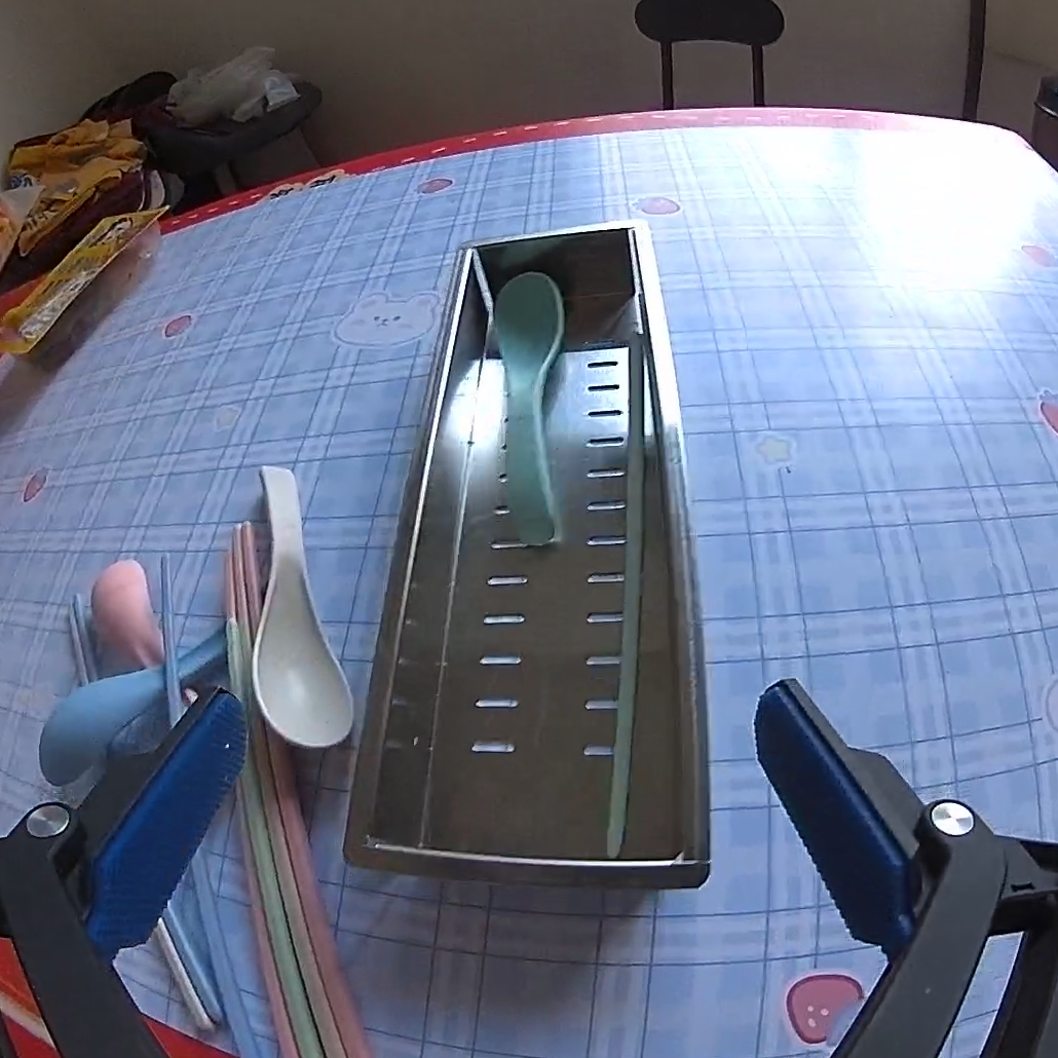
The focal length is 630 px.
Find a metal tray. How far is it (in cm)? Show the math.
Location: (486, 753)
Edges: (395, 555), (691, 555)
Span in pixels = 691 - 395 = 296 px
Actual span ≈ 9.3 cm
Distance = focal length × actual span / span in pixels = 630 × 9.3 / 296 = 19.8 cm
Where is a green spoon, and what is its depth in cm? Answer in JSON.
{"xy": [531, 303], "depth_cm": 29.9}
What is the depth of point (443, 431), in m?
0.240
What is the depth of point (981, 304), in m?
0.261
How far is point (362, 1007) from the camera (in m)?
0.154
